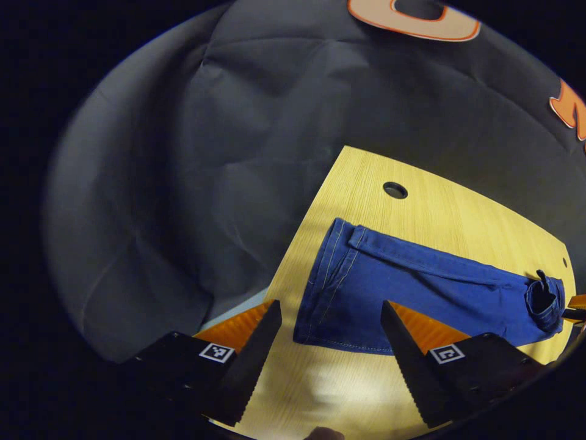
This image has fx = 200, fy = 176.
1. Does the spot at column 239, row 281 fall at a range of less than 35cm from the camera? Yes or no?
No.
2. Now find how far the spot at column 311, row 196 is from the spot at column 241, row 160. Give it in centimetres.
22.8cm.
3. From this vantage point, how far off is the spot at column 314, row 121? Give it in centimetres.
39.6cm.
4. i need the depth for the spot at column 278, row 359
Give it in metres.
0.146m.
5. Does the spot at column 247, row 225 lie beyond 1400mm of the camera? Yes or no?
No.
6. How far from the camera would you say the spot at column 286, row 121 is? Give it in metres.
0.401m.
